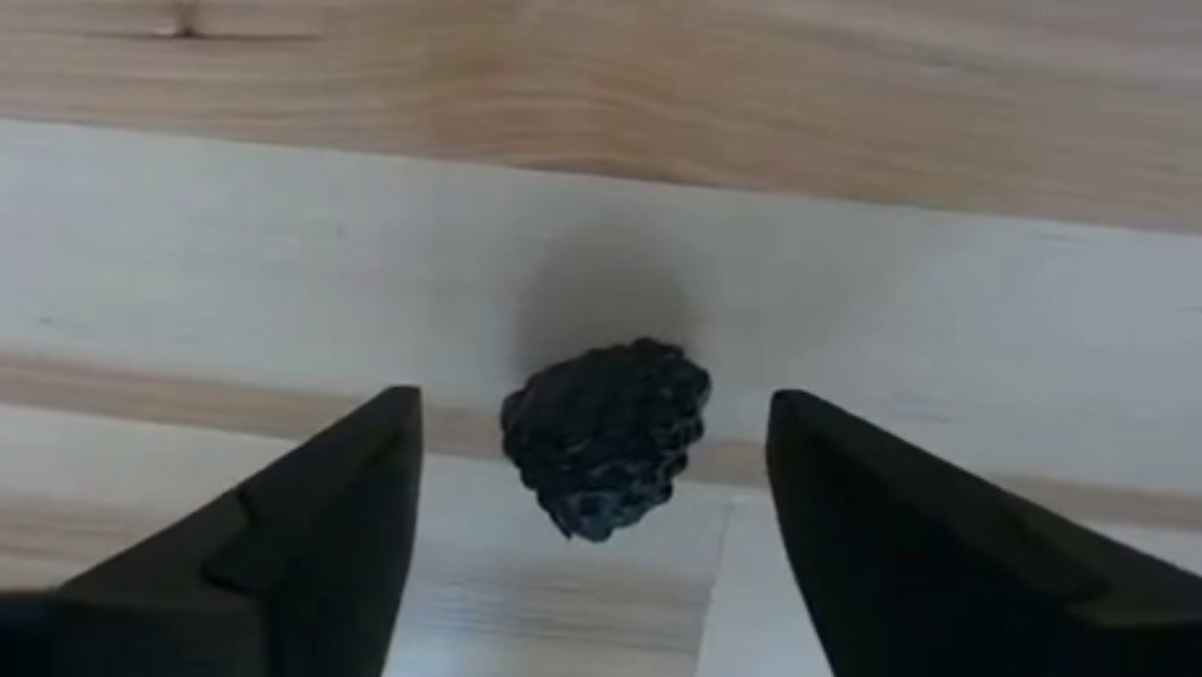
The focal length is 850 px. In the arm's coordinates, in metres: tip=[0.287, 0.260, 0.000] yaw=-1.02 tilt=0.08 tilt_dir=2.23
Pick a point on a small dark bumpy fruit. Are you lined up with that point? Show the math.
Small dark bumpy fruit: pixel (607, 435)
Where the gripper would land: (599, 418)
Offset right in the picture ~ 0.001 m
Offset up in the picture ~ 0.001 m
Picture right, in the arm's axes = (cos(yaw), sin(yaw)) = (cos(-1.02), sin(-1.02)) = (0.523, -0.852)
Picture up, in the arm's axes = (-sin(yaw), cos(yaw)) = (0.852, 0.523)
Move = offset right * picture right + offset up * picture up = 0.001 * (0.523, -0.852) + 0.001 * (0.852, 0.523) = (0.001, 0.000) m
Target = tip + move = (0.287, 0.260) + (0.001, 0.000) = (0.288, 0.260) m
Length of the move = sqrt(0.001**2 + 0.000**2) = 0.001 m
Lined up (within 0.02 m)? 0.001 < 0.02, so yes
